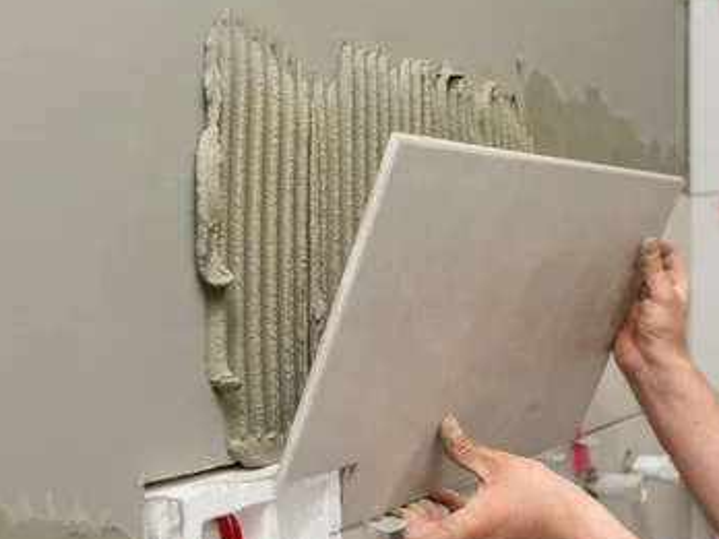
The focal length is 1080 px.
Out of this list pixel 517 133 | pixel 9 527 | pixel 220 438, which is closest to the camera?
pixel 9 527

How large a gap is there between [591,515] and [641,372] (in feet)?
1.18

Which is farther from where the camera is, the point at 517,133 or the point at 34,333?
the point at 517,133

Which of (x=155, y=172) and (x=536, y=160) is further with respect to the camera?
(x=536, y=160)

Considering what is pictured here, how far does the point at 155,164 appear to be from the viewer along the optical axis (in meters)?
0.67

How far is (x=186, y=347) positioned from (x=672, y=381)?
61cm

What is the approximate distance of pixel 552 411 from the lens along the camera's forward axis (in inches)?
45.2

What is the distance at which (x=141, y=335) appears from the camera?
0.66m

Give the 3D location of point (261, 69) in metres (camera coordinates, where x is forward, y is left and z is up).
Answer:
(0.76, 0.07, 0.14)

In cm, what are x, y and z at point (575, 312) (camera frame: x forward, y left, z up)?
(105, -21, -4)

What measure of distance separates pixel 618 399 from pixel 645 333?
392 mm

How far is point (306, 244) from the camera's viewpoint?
80 cm

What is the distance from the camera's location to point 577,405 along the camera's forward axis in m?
1.21

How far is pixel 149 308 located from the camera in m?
0.67

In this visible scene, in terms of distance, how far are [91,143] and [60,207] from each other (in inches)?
1.8

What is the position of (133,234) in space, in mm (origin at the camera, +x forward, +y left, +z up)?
(653, 138, 21)

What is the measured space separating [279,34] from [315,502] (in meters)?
0.36

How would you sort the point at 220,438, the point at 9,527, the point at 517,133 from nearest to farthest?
1. the point at 9,527
2. the point at 220,438
3. the point at 517,133

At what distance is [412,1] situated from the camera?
956 mm

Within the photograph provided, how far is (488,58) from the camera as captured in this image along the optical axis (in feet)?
3.57

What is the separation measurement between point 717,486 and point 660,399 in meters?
0.10

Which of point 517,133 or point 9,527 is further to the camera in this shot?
point 517,133

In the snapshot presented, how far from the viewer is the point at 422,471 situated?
95 centimetres
